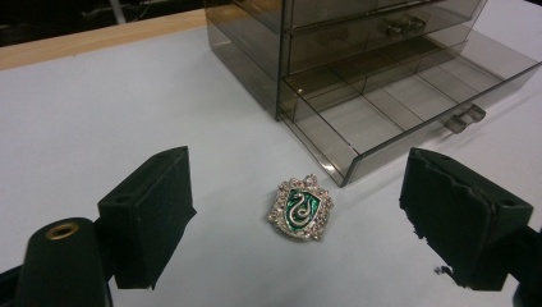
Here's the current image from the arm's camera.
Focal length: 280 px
Tell me if the spot at x=515, y=26 is nearer to the camera than 60 centimetres. Answer: yes
From where the camera sits, does the spot at x=425, y=206 lie nearer than the spot at x=345, y=99? Answer: yes
Report the depth value at the spot at x=458, y=216. A rough figure will do. Answer: about 7 centimetres
Range to the spot at x=500, y=266? A rough figure will do. Answer: about 6 centimetres
As seen in the photo, which lies farther from the camera: the spot at x=143, y=284 or the spot at x=419, y=101? Answer: the spot at x=419, y=101
What is the Euclidean distance between the spot at x=425, y=206 and the spot at x=515, y=26? A rough figure will do. Answer: about 43 centimetres
